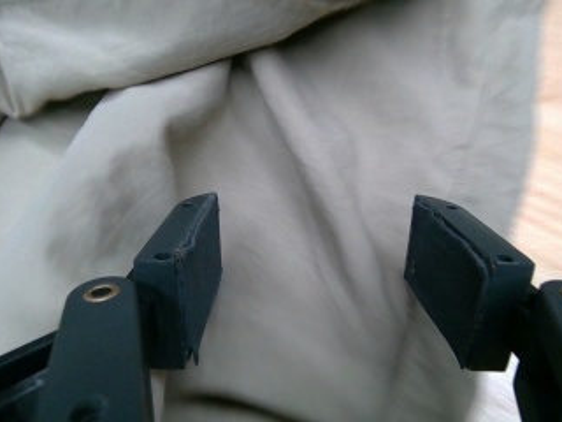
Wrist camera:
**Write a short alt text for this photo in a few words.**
Robot gripper above rumpled gray cloth

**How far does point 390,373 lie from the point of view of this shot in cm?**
That's 9.0cm.

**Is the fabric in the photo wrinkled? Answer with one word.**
Yes

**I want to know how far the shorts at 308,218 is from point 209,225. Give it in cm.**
~3.7cm

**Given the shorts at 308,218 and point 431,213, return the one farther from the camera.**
The more distant is the shorts at 308,218.

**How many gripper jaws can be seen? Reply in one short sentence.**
Two gripper jaws can be seen.

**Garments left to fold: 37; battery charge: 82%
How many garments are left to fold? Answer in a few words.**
37 garments

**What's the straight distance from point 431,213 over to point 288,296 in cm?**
They're about 4.2cm apart.

